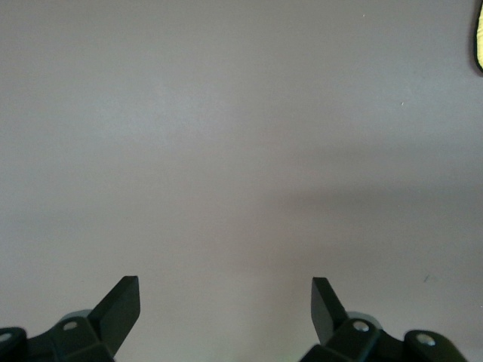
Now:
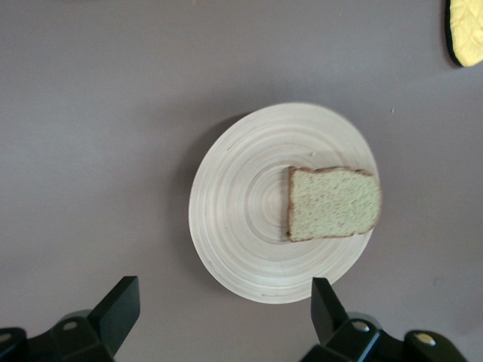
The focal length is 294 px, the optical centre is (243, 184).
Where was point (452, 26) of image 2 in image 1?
[478, 35]
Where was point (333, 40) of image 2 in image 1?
[353, 36]
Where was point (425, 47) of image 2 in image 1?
[447, 52]
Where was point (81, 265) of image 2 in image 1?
[137, 161]
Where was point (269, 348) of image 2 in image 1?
[251, 274]
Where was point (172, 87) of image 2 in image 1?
[220, 54]
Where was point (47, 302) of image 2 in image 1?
[113, 179]
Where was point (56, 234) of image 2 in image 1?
[128, 136]
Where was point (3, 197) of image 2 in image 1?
[106, 105]
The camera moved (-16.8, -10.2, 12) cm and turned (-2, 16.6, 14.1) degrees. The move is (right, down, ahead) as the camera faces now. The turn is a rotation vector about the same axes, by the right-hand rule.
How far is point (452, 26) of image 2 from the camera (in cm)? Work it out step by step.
Match in image 1: (478, 35)
Lens distortion: small
Corrected for the turn = (478, 35) rotated by (2, -16.6, -14.1) degrees = (329, 8)
Shift in x = 329 - 452 = -123 px
Pixels from centre = 329 - 243 = 86 px
Depth = (focal length · move right - pixels from centre · move ahead) / shift = (294 · (-16.8) - 86 · 12) / (-123) = (-4939.2 - 1032) / (-123) = -5971.2 / (-123) = 48.5 cm
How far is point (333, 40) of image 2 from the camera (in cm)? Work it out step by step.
Match in image 1: (353, 36)
Lens distortion: small
Corrected for the turn = (353, 36) rotated by (2, -16.6, -14.1) degrees = (226, 18)
Shift in x = 226 - 333 = -107 px
Pixels from centre = 226 - 243 = -17 px
Depth = (focal length · move right - pixels from centre · move ahead) / shift = (294 · (-16.8) - (-17) · 12) / (-107) = (-4939.2 - (-204)) / (-107) = -4735.2 / (-107) = 44.3 cm
